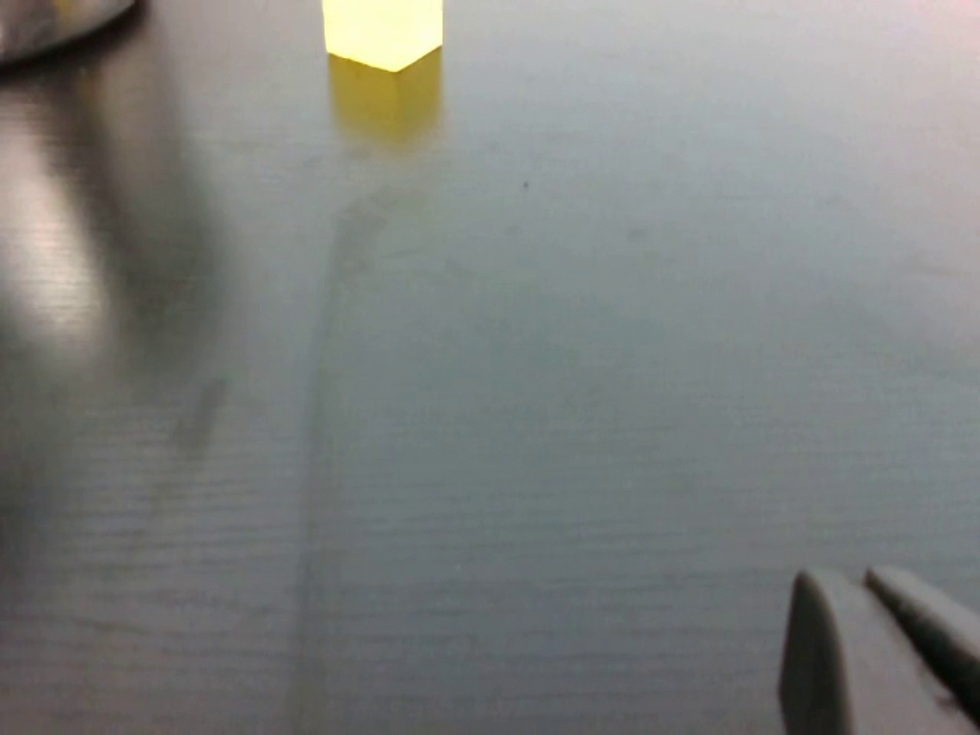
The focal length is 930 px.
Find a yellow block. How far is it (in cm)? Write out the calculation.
Position in the image: (386, 34)
Opposite edges: (326, 35), (441, 35)
Size in the image = 441 − 326 = 115 px
Real size ≈ 6.1 cm
Depth = focal length × real size / size in the image = 930 × 6.1 / 115 = 49.3 cm
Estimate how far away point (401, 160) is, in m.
0.411
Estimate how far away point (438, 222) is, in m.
0.378
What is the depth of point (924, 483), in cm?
30.9
